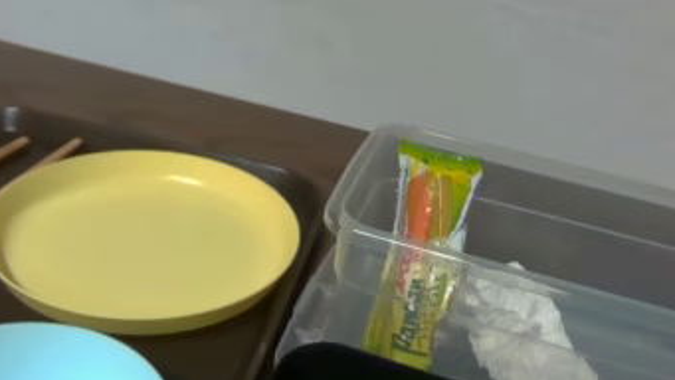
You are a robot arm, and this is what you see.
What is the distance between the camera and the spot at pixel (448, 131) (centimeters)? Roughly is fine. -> 60
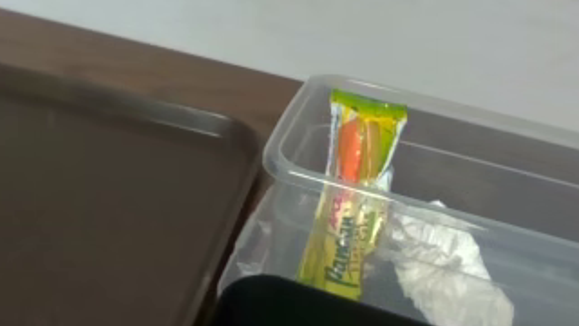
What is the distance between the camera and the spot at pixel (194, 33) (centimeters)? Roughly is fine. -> 62
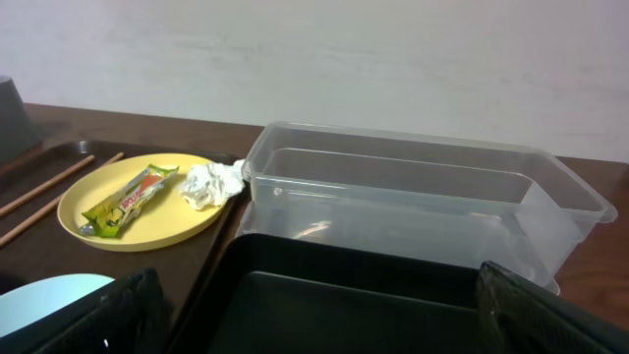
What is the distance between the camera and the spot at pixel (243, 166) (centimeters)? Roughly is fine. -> 28
